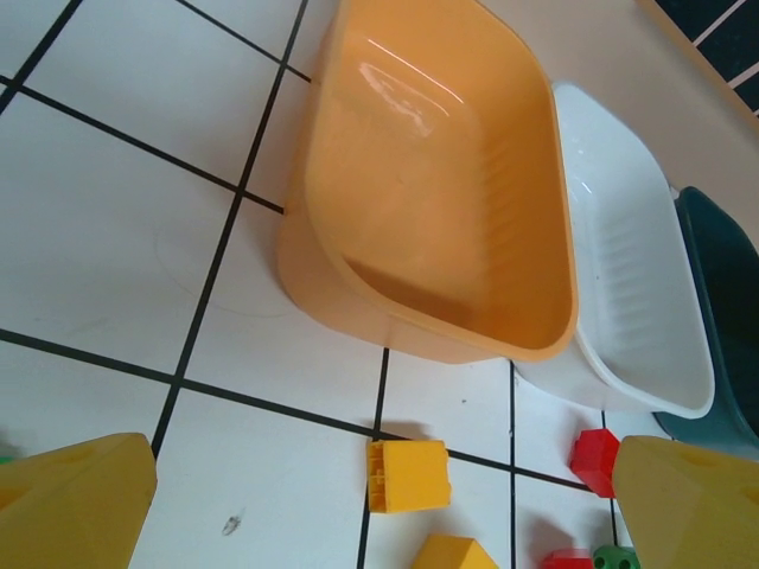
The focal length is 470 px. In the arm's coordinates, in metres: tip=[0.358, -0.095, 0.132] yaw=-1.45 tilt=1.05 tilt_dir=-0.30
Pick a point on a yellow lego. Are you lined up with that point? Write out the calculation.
Yellow lego: pixel (407, 471)
Where the gripper would land if it went straight down: (203, 483)
Gap right in the picture ≈ 0.090 m
Gap up in the picture ≈ 0.008 m
Picture right, in the arm's axes = (cos(yaw), sin(yaw)) = (cos(-1.45), sin(-1.45)) = (0.121, -0.993)
Picture up, in the arm's axes = (-sin(yaw), cos(yaw)) = (0.993, 0.121)
Move = gap right * picture right + gap up * picture up = 0.090 * (0.121, -0.993) + 0.008 * (0.993, 0.121) = (0.019, -0.088) m
New position = tip + move = (0.358, -0.095) + (0.019, -0.088) = (0.377, -0.183) m
Distance to move = sqrt(0.019^2 + (-0.088)^2) = 0.090 m
Lined up (within 0.02 m)? 0.090 >= 0.02, so no
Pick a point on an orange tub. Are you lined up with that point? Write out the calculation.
Orange tub: pixel (425, 240)
Where the gripper would land if it went straight down: (203, 483)
Gap right in the picture ≈ 0.112 m
Gap up in the picture ≈ 0.147 m
Picture right, in the arm's axes = (cos(yaw), sin(yaw)) = (cos(-1.45), sin(-1.45)) = (0.121, -0.993)
Picture up, in the arm's axes = (-sin(yaw), cos(yaw)) = (0.993, 0.121)
Move = gap right * picture right + gap up * picture up = 0.112 * (0.121, -0.993) + 0.147 * (0.993, 0.121) = (0.160, -0.093) m
New position = tip + move = (0.358, -0.095) + (0.160, -0.093) = (0.518, -0.188) m
Distance to move = sqrt(0.160^2 + (-0.093)^2) = 0.185 m
Lined up (within 0.02 m)? 0.185 >= 0.02, so no
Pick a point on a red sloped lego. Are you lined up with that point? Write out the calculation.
Red sloped lego: pixel (594, 451)
Where the gripper would land if it went straight down: (203, 483)
Gap right in the picture ≈ 0.239 m
Gap up in the picture ≈ 0.026 m
Picture right, in the arm's axes = (cos(yaw), sin(yaw)) = (cos(-1.45), sin(-1.45)) = (0.121, -0.993)
Picture up, in the arm's axes = (-sin(yaw), cos(yaw)) = (0.993, 0.121)
Move = gap right * picture right + gap up * picture up = 0.239 * (0.121, -0.993) + 0.026 * (0.993, 0.121) = (0.055, -0.234) m
New position = tip + move = (0.358, -0.095) + (0.055, -0.234) = (0.413, -0.329) m
Distance to move = sqrt(0.055^2 + (-0.234)^2) = 0.240 m
Lined up (within 0.02 m)? 0.240 >= 0.02, so no
